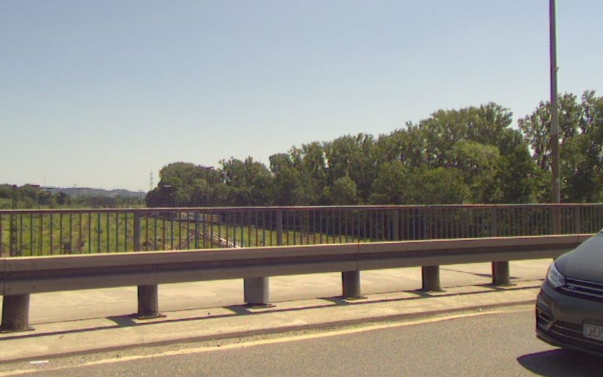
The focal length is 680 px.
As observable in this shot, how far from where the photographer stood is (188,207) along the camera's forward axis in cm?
992

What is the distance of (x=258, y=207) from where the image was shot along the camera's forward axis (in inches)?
426

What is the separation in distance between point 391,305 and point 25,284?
407cm

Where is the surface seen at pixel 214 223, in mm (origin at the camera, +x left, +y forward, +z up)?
(1338, 10274, -517)

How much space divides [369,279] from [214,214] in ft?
8.01

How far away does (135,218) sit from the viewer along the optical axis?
9.61 m

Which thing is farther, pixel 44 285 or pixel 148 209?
pixel 148 209

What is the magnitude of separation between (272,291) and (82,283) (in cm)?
299

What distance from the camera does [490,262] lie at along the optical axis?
9.92m

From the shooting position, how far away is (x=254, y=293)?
743cm

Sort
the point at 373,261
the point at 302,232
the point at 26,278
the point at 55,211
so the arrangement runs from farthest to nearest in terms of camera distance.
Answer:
1. the point at 302,232
2. the point at 55,211
3. the point at 373,261
4. the point at 26,278

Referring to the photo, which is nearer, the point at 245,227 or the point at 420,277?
the point at 420,277

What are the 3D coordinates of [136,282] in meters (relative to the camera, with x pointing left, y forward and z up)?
(1.56, 6.29, -0.85)

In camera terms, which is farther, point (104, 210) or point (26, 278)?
point (104, 210)

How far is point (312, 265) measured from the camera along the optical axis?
24.9 feet

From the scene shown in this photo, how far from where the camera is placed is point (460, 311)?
788 cm

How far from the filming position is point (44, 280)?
5774 millimetres

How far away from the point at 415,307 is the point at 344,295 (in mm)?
811

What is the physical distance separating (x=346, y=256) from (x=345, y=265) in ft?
0.34

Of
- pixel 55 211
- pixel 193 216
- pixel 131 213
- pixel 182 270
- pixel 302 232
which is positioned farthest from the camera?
pixel 302 232

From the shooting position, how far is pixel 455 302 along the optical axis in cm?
828

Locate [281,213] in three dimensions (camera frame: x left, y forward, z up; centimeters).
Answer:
(35, 1099, -39)

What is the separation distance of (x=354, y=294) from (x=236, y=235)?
2.79 metres
